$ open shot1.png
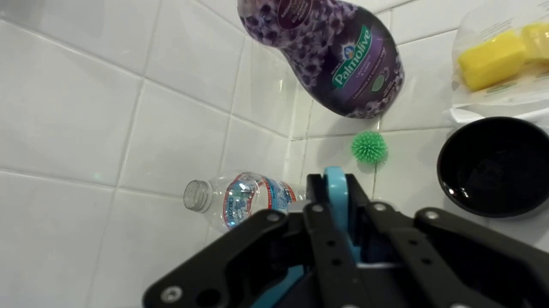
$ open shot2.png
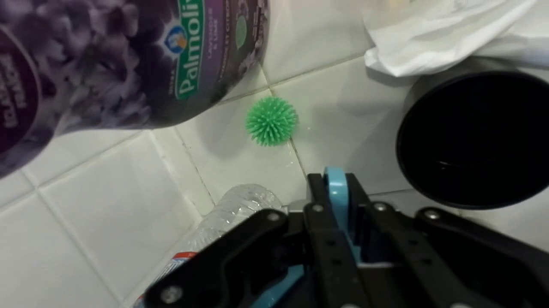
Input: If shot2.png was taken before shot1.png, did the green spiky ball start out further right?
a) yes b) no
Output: b) no
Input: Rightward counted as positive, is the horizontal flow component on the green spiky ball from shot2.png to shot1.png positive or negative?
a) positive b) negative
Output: a) positive
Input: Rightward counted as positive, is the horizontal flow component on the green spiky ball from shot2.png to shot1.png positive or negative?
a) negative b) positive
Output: b) positive
